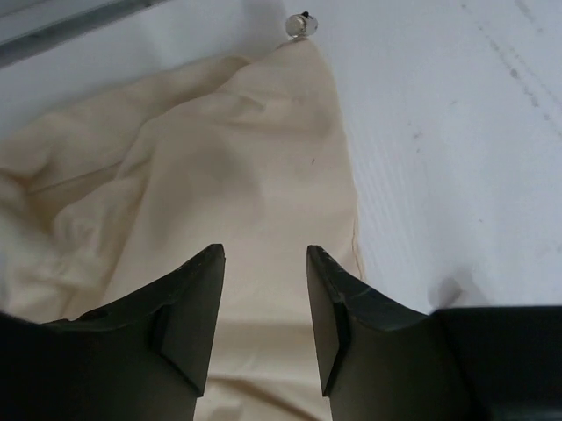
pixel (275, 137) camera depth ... 187 millimeters
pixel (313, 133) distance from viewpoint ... 197 millimeters
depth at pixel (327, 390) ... 92 millimeters
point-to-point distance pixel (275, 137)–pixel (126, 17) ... 90 millimeters
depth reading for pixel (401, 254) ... 258 millimeters
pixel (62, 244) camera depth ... 171 millimeters
